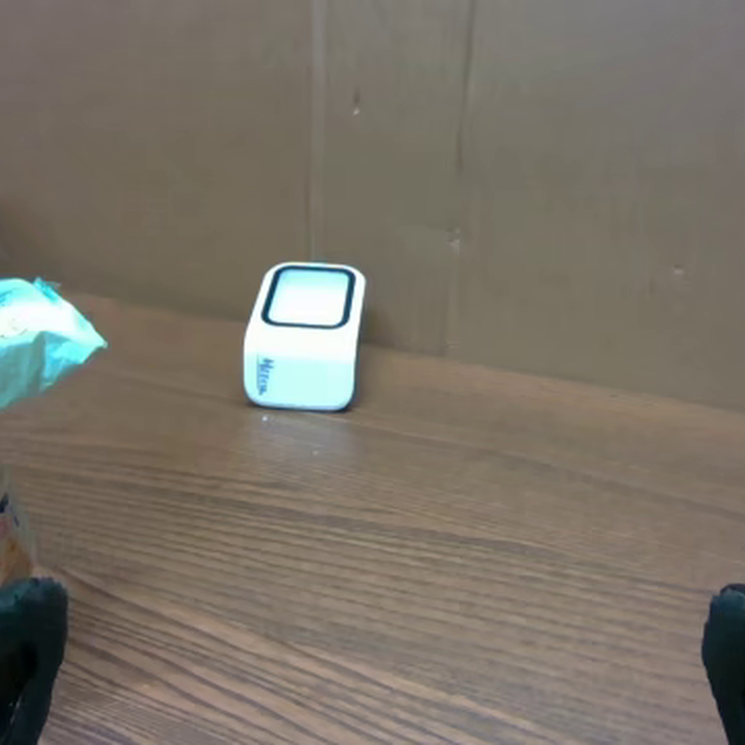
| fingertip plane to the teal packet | 129mm |
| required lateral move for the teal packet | left |
